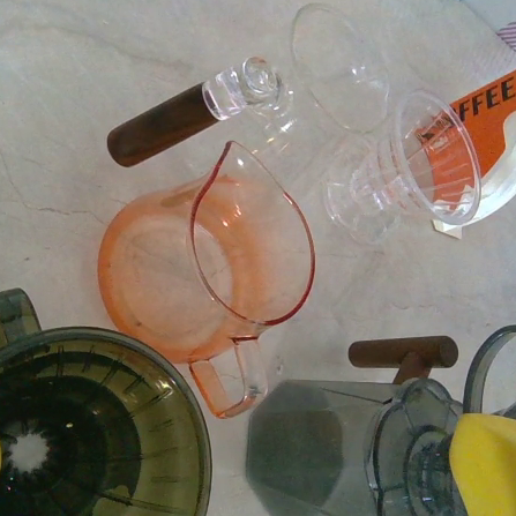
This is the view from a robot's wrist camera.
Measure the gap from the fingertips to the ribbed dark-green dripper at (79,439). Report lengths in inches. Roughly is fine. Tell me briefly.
About 6 in.
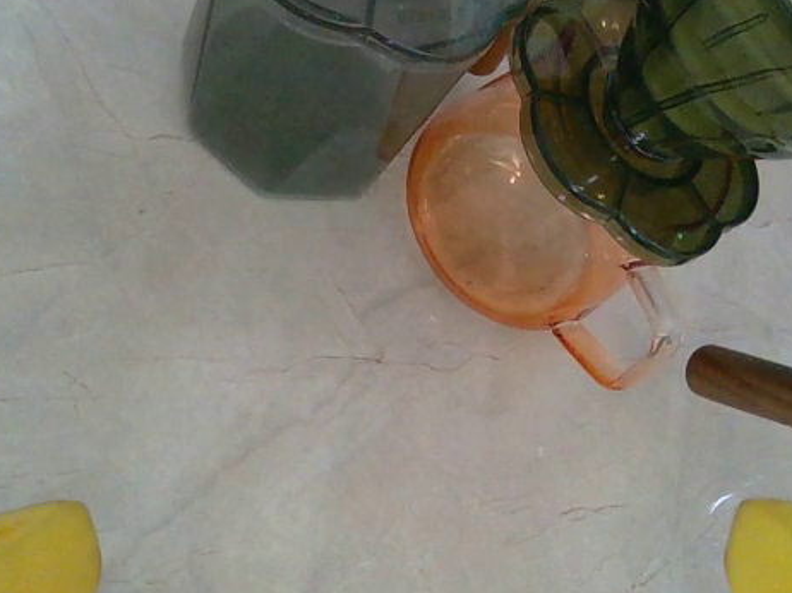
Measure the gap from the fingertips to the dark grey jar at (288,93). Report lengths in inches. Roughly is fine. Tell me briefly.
About 6 in.
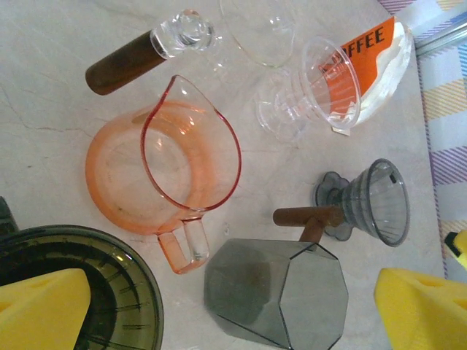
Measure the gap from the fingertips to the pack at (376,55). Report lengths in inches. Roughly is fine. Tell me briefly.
About 16 in.
